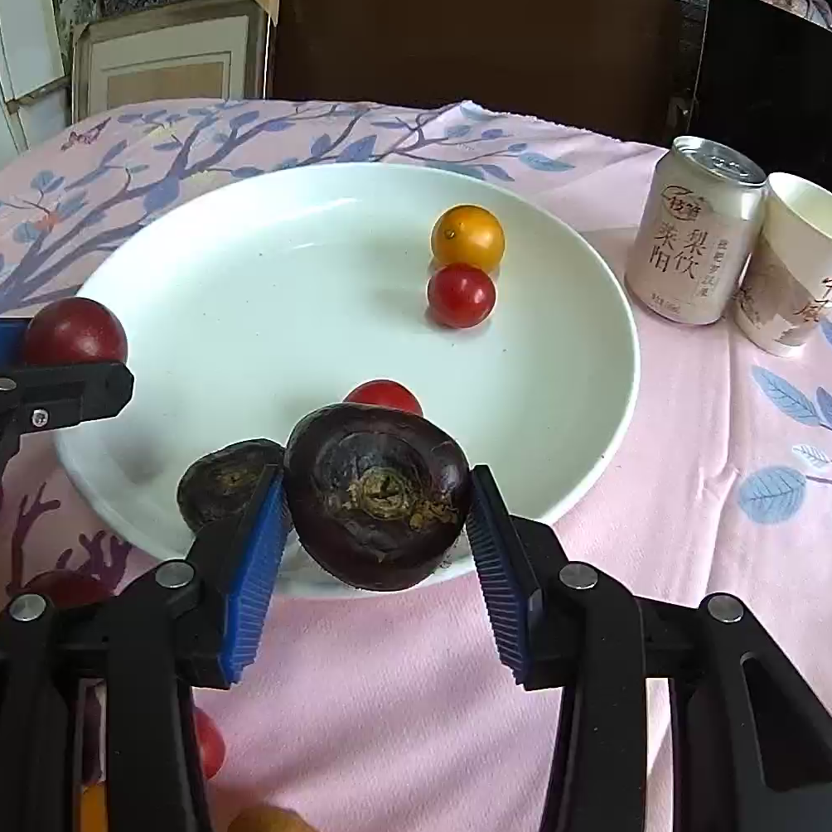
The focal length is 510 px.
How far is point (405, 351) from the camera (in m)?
0.23
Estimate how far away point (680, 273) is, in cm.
22.4
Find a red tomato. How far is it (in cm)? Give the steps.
Position in the image: (460, 292)
Endpoints: (428, 301), (495, 290)
Size in the image = sqrt((495 - 428)^2 + (301 - 290)^2) = 68 px
True size ≈ 3.0 cm
Depth = focal length * true size / size in the image = 510 * 3.0 / 68 = 22.5 cm
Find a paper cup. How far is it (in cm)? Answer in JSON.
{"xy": [791, 262], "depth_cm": 18.7}
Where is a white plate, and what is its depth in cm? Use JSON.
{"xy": [276, 292], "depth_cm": 26.0}
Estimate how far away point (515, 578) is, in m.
0.07
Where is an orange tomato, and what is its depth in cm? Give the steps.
Position in the image: (469, 235)
Endpoints: (433, 231), (505, 242)
Size in the image = sqrt((505 - 433)^2 + (242 - 231)^2) = 73 px
True size ≈ 3.6 cm
Depth = focal length * true size / size in the image = 510 * 3.6 / 73 = 25.2 cm
